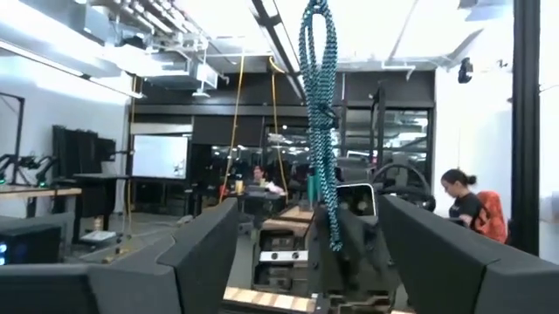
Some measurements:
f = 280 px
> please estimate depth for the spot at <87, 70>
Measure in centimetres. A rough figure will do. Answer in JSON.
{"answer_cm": 396}
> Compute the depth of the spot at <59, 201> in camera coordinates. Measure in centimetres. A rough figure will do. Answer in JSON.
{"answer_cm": 313}
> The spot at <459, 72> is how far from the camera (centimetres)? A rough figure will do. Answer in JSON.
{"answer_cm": 426}
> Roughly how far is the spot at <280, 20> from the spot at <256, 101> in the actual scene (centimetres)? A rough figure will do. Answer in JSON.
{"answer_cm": 293}
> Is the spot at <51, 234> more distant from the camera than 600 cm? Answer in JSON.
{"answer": false}
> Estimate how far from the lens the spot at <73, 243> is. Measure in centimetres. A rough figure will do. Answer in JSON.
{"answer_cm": 337}
